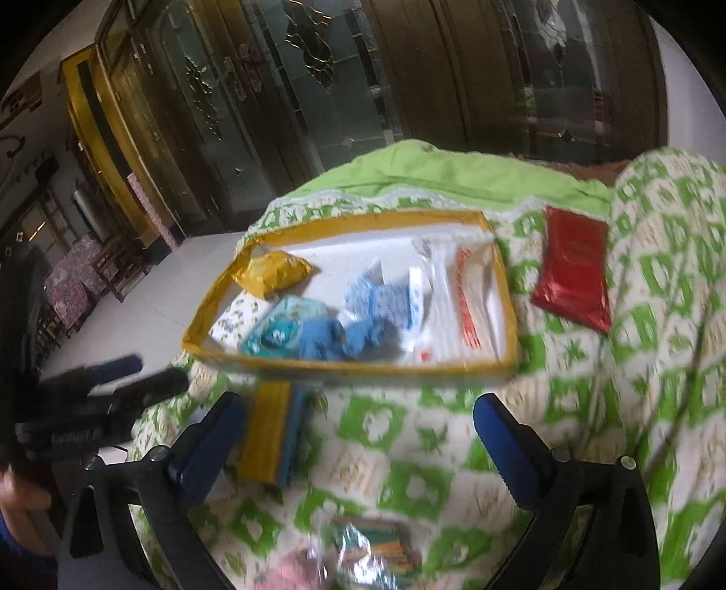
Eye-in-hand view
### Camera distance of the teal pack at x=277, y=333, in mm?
Roughly 252 mm.

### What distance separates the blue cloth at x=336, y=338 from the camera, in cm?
Roughly 20.8 cm.

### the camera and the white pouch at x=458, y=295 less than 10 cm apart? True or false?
False.

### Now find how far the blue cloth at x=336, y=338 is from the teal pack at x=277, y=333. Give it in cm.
Roughly 7.4 cm.

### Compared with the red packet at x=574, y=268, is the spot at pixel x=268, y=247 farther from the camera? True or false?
True.

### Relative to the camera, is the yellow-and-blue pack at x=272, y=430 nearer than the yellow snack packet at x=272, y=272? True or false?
True.

